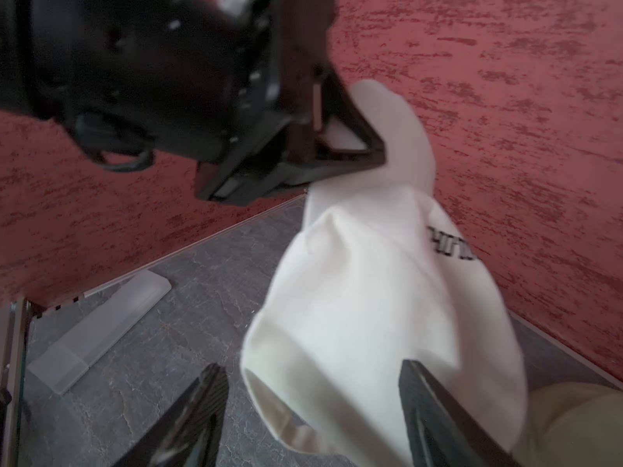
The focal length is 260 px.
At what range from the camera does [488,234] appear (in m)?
0.492

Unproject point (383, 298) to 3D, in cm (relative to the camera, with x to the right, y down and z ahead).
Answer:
(3.2, 2.7, 11.8)

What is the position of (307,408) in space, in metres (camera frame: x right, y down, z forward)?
(-0.002, 0.071, 0.115)

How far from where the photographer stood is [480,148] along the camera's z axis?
44.5 cm

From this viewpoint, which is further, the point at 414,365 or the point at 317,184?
the point at 317,184

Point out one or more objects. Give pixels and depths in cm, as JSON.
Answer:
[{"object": "crown", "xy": [365, 304], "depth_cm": 11.9}]

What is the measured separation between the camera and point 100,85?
0.073 m

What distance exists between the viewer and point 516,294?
0.496 m

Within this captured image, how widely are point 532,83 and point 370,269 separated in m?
0.422

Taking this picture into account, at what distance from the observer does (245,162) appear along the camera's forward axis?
108 mm

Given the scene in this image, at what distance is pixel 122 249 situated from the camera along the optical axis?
60.0 cm

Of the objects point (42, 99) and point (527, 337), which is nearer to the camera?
point (42, 99)

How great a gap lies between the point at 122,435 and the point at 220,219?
47.3 centimetres

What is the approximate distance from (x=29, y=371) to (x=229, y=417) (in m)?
0.316

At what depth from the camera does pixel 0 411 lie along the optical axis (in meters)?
0.368

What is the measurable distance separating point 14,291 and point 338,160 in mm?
723

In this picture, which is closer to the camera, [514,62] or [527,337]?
[514,62]

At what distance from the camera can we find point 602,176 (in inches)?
13.57
